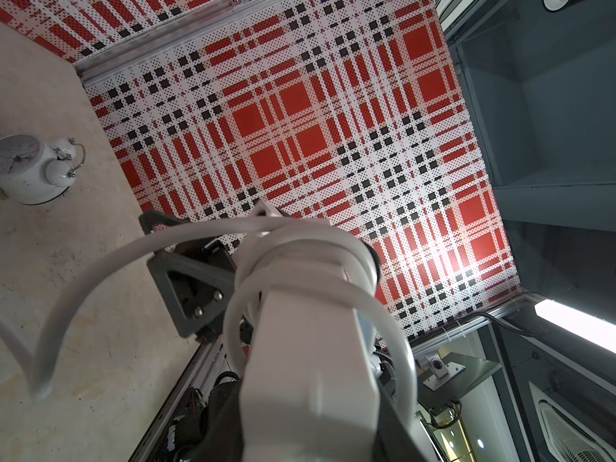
From the camera, how far is point <232, 69>?
(A) 0.702 m
(B) 1.507 m
-> A
What distance separates point <59, 19> from point <113, 241>?
(A) 0.767 m
(B) 1.296 m
(C) 0.269 m
(D) 0.454 m
-> D
How much distance separates the camera from point <113, 241>?
(A) 0.521 m
(B) 0.361 m
-> A
Point <543, 112> or point <22, 305>, which one's closer?
(A) point <22, 305>
(B) point <543, 112>
-> A
Given point <16, 186> and point <567, 334>, return the one farther from the camera.
(A) point <567, 334>
(B) point <16, 186>
-> A
Let me know the depth of point <59, 19>.
(A) 1.016 m
(B) 0.537 m
-> B
